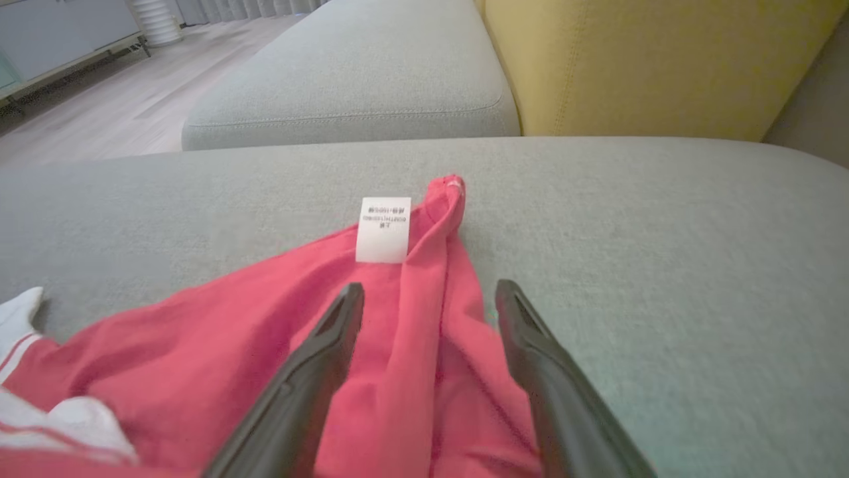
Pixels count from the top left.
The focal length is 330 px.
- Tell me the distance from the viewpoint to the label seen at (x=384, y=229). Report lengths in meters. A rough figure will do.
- It's roughly 0.16 m from the lens.
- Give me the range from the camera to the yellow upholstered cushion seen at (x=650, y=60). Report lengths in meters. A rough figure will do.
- The depth is 0.35 m.
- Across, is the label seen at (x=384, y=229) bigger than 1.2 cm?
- yes
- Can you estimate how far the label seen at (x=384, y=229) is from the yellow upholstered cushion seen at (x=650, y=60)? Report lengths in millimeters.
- About 392 mm apart.
